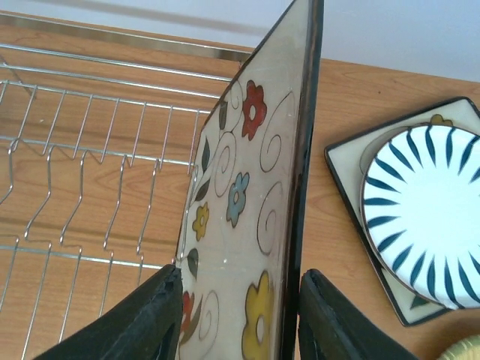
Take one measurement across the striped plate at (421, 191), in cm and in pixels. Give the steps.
Actual size ≈ 19.0 cm
Opposite edges: (420, 126), (420, 295)
Size in pixels = 295 − 126 = 169 px
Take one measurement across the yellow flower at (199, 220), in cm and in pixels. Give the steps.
Actual size ≈ 2.9 cm
Opposite edges: (196, 239), (203, 205)
Size in pixels = √((203 − 196)² + (239 − 205)²) = 35 px
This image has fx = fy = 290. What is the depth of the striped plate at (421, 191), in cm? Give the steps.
Depth = focal length × actual size ÷ size in pixels = 290 × 19.0 ÷ 169 = 32.6 cm
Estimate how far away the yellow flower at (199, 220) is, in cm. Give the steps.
Depth = focal length × actual size ÷ size in pixels = 290 × 2.9 ÷ 35 = 24.0 cm
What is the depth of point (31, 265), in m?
0.302
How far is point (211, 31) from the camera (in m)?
0.360
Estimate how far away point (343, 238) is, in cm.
33.3
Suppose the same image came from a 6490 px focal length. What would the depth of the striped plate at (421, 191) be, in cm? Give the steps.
Depth = focal length × actual size ÷ size in pixels = 6490 × 19.0 ÷ 169 = 729.6 cm
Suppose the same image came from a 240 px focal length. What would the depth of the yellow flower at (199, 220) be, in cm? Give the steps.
Depth = focal length × actual size ÷ size in pixels = 240 × 2.9 ÷ 35 = 19.9 cm
